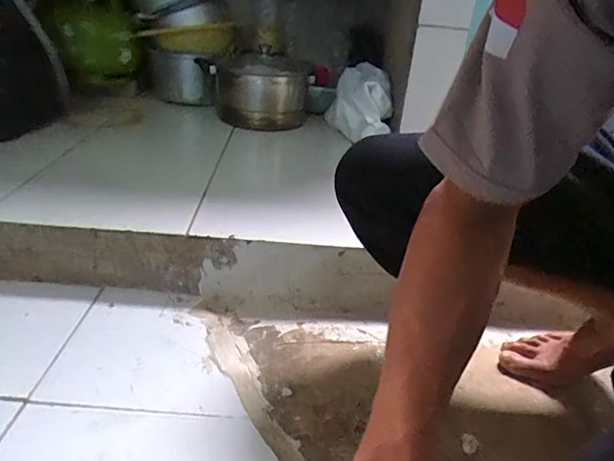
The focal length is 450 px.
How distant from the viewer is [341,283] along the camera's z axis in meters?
0.699

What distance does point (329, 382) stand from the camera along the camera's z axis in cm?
58.4

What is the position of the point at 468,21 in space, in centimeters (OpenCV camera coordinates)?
(36.3, -47.1, 102.0)

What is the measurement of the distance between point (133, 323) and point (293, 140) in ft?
2.427

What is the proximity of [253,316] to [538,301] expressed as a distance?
0.448 meters

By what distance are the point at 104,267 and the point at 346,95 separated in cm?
75.8

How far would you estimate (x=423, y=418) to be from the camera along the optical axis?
0.319 meters

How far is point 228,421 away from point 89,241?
33.7 centimetres

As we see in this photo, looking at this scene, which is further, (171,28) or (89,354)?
(171,28)

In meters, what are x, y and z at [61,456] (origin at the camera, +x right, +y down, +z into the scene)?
(-0.252, 0.232, 0.465)

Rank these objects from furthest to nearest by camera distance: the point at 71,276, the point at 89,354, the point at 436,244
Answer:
the point at 71,276 → the point at 89,354 → the point at 436,244

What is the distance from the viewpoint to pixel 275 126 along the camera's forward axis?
119.0cm

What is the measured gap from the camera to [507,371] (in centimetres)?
60.8

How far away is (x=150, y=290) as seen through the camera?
690 millimetres

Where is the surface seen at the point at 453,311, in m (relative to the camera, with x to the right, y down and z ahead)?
(0.113, 0.062, 0.349)

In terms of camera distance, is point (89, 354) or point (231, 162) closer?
point (89, 354)

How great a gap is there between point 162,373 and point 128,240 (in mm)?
212

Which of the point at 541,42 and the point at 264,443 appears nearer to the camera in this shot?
the point at 541,42

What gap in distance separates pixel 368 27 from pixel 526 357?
1.061 metres

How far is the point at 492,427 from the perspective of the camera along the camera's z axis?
557mm

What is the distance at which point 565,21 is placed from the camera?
242 mm

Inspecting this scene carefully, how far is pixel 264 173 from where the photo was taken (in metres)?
1.230

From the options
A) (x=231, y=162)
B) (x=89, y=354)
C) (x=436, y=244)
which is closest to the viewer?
(x=436, y=244)
